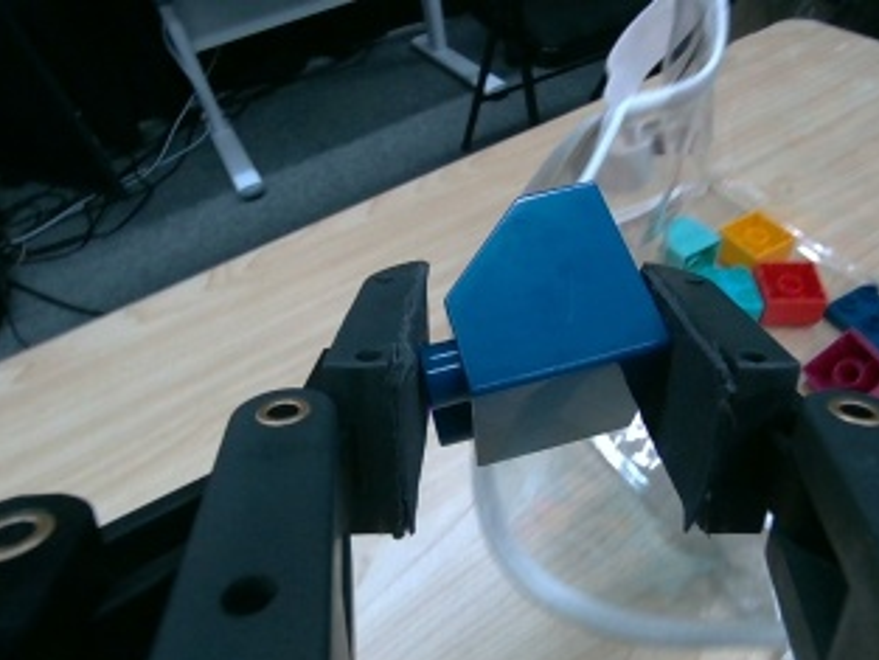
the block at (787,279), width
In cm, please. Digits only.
3
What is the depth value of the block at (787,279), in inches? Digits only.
13
